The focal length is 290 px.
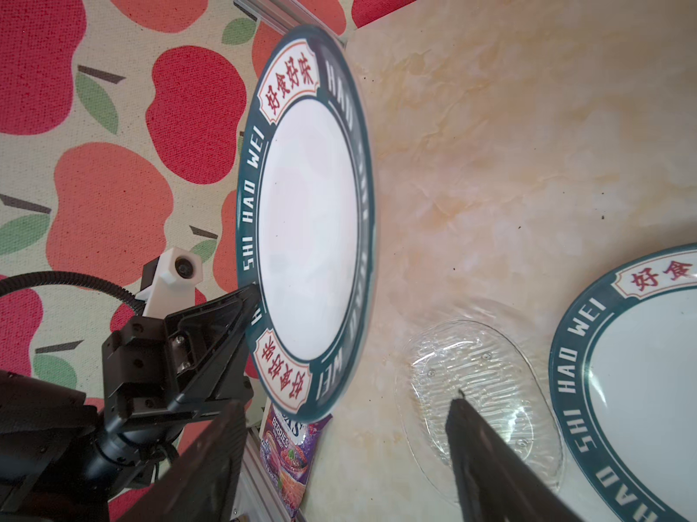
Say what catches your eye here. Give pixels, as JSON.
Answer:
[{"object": "clear glass plate", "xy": [478, 383]}]

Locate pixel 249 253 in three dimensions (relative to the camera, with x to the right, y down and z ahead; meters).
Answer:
(-0.077, -0.006, 0.225)

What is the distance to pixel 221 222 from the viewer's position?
0.493 meters

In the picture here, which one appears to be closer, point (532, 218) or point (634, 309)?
point (634, 309)

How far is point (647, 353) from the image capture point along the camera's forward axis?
19.7 cm

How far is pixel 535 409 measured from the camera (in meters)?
0.245

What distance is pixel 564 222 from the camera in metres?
0.239

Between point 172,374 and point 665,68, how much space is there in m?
0.400

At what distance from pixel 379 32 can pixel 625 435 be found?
50.7 centimetres

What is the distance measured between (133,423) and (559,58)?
0.418 meters

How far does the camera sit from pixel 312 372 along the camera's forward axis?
14.1 cm

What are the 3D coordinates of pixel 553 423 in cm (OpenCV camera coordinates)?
(16.1, 11.9, 23.6)

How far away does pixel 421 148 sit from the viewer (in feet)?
1.155

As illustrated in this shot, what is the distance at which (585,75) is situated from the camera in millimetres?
237

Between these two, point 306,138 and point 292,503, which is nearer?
point 306,138

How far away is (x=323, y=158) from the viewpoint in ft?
0.457

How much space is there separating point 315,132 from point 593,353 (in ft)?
0.786

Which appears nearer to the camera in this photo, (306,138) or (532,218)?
(306,138)
